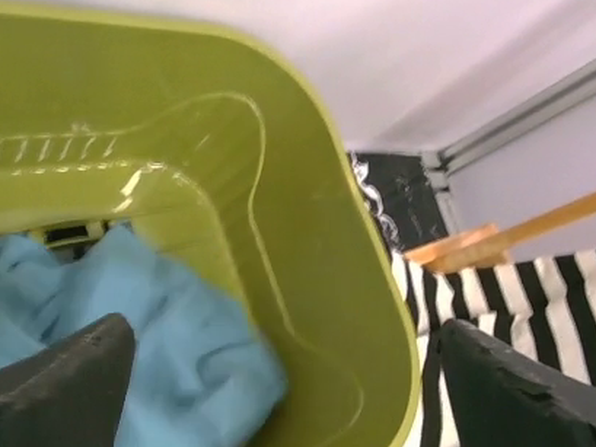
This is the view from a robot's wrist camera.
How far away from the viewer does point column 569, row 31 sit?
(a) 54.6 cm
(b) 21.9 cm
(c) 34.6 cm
a
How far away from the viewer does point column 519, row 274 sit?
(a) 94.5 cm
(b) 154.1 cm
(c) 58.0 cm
c
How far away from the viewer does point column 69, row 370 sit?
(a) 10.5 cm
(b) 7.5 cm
a
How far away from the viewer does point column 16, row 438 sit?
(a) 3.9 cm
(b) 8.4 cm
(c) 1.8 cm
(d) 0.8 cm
b
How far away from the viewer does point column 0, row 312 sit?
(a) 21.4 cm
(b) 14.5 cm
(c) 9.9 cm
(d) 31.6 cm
d
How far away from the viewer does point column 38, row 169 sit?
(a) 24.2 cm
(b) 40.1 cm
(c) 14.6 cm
b
